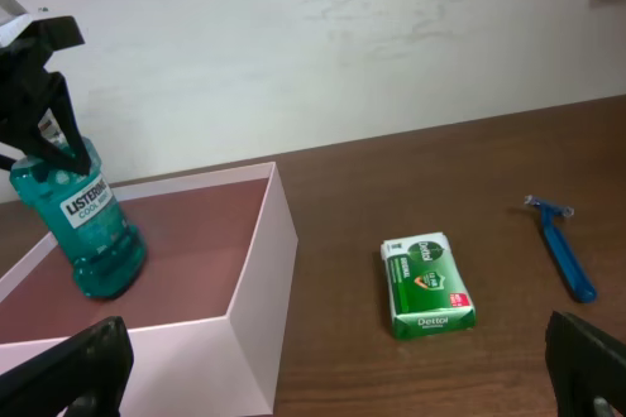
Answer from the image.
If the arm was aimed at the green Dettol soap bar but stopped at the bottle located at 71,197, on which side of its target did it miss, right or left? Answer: left
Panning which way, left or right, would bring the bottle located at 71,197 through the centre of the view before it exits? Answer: left
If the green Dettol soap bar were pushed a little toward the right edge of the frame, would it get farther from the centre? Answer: yes
